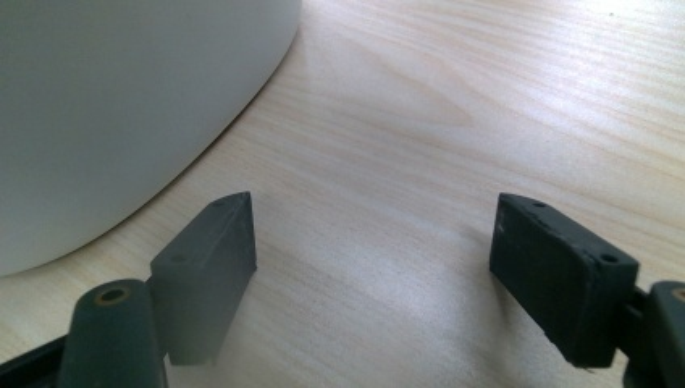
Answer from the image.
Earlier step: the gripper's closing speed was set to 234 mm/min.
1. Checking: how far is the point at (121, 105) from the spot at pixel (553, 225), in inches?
5.3
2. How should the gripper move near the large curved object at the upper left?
It should move slowly and keep the left finger clear of the smooth side so that it doesn't knock or scratch it.
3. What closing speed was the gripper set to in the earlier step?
The gripper's closing speed was set to 234 mm/min.
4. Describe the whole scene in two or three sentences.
Two black gripper fingers are held apart over a pale surface with a wood grain. A large, smooth, light grey object with a curved edge fills the upper left. The surface between the fingers is empty, and light reflects off it towards the upper right.
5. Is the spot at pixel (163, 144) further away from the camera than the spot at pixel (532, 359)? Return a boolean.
true
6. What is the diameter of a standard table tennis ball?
A standard table tennis ball is 40 mm in diameter.
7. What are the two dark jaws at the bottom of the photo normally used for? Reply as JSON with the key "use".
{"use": "gripping and holding objects"}
